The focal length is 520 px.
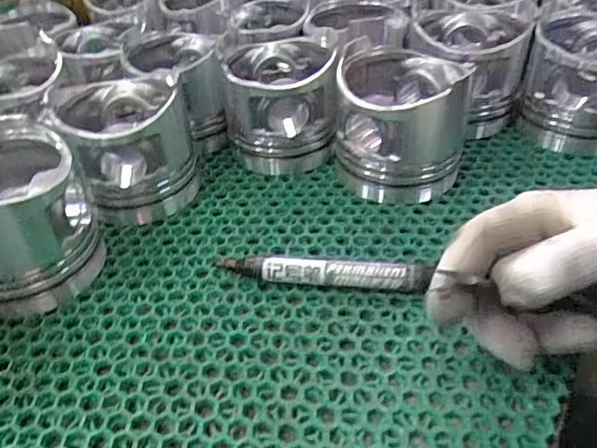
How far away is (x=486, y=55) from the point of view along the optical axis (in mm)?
383

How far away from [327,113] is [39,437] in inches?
10.77

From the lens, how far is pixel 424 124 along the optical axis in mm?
331

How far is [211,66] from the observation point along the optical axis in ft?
1.283

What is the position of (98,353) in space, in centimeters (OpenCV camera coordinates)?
(-11.1, 7.2, 28.2)

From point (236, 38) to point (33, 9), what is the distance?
21.9 cm

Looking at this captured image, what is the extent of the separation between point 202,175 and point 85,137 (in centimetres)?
10.6

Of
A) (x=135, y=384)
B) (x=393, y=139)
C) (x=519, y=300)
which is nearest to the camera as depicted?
(x=519, y=300)

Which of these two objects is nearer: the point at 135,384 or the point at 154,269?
the point at 135,384

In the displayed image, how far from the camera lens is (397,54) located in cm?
38.2

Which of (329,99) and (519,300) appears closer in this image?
(519,300)

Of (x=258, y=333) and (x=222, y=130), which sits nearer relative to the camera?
(x=258, y=333)

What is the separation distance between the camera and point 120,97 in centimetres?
37.3

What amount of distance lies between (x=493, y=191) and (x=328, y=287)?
0.154 m

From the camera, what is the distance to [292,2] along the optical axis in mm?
485

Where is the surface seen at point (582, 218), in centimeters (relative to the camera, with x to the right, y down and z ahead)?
(12.8, -0.2, 24.1)

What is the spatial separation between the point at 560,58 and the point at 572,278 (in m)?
0.221

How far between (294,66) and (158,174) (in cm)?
14.8

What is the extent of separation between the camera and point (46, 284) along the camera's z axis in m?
0.308

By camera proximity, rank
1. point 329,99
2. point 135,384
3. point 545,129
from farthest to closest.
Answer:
point 545,129, point 329,99, point 135,384

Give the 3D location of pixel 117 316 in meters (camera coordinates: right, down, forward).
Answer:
(-0.108, 0.055, 0.302)

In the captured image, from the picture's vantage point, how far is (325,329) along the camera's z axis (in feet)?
0.955

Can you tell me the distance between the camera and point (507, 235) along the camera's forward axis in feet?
0.786
